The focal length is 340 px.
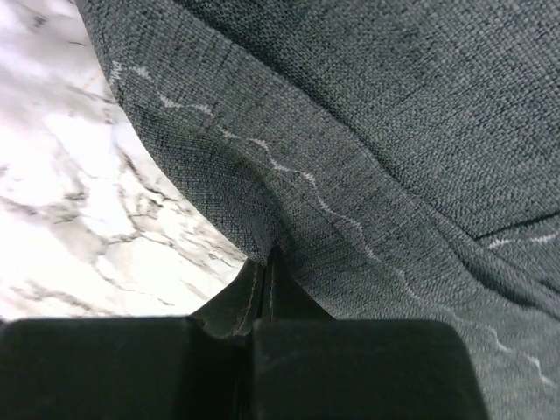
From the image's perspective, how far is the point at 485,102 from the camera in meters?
0.08

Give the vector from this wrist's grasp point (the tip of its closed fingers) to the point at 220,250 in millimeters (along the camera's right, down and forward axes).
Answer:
(-24, -1, 17)

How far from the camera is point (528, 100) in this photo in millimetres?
81

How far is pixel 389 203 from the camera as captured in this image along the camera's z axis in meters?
0.11

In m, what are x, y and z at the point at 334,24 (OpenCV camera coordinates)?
(0.013, -0.046, 0.084)

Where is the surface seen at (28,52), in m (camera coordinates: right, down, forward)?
(-0.108, -0.068, 0.145)

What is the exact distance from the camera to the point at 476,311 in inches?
4.70

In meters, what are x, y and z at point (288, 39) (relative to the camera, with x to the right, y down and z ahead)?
(0.002, -0.045, 0.090)

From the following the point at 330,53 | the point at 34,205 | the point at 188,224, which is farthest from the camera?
the point at 34,205

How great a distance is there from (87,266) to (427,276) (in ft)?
0.65

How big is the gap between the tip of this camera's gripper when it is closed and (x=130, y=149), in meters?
0.08

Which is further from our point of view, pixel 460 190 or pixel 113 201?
pixel 113 201

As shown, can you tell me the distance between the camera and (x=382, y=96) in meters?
0.09

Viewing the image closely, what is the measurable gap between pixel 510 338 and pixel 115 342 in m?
0.14

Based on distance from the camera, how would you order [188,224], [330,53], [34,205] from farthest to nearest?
[34,205] > [188,224] > [330,53]

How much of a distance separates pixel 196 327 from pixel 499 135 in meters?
0.09

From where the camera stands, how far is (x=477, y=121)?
0.285 ft

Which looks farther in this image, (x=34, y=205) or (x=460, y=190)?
(x=34, y=205)

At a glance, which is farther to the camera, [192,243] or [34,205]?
[34,205]

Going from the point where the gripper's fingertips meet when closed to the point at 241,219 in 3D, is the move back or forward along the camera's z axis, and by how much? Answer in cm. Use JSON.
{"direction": "back", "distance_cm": 2.6}

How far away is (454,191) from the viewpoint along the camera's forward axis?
98 mm

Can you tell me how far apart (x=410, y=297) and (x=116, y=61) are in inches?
4.82

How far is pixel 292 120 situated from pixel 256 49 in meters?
0.02

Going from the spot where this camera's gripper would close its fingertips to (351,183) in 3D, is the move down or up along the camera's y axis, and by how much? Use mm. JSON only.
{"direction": "up", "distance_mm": 29}

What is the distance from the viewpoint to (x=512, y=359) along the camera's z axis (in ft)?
0.43

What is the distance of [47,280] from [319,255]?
218mm

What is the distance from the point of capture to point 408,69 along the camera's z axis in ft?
0.28
